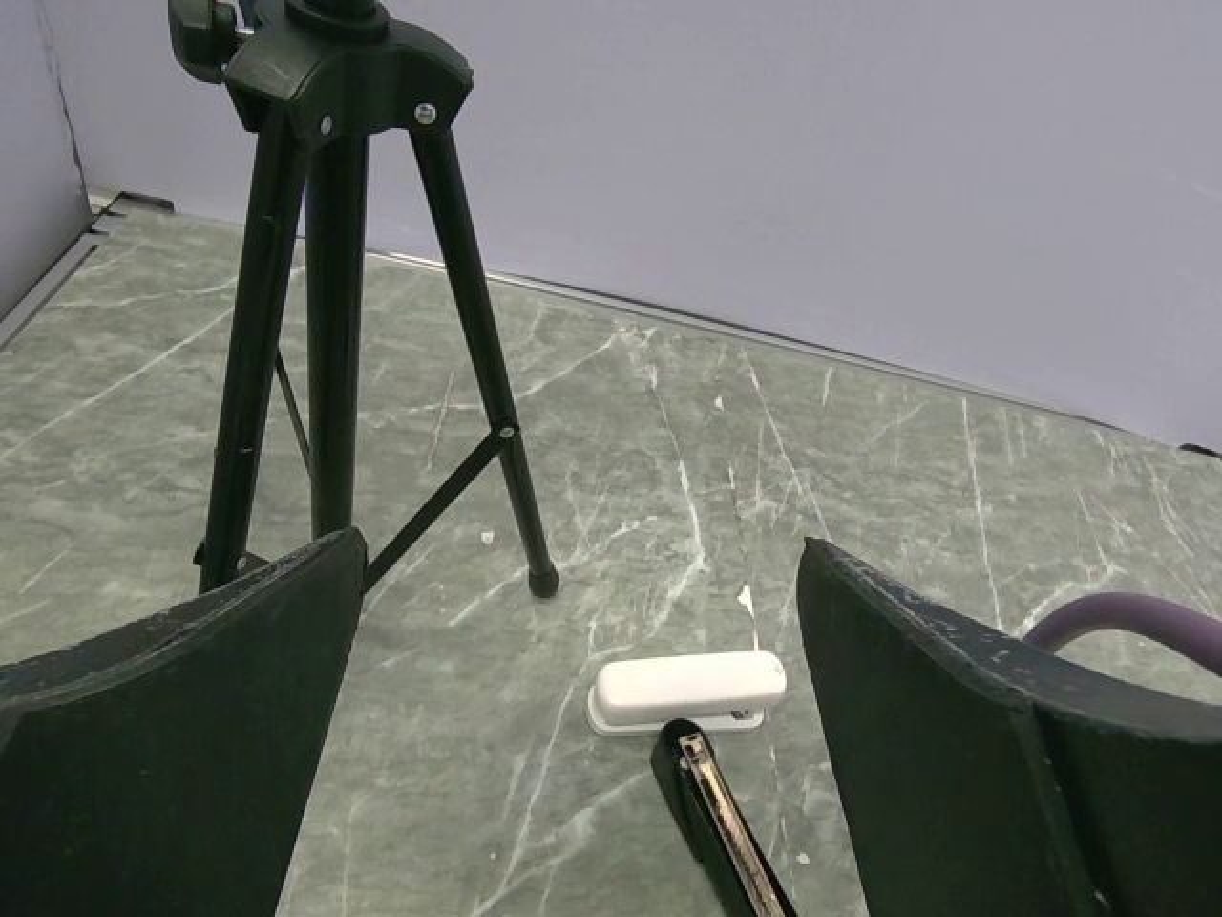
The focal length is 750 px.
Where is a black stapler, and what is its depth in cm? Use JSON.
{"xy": [722, 845], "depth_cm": 36.3}
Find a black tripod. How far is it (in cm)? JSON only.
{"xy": [325, 75], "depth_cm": 18.8}
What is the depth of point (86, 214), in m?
0.627
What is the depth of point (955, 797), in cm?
8.2
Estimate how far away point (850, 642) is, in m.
0.116
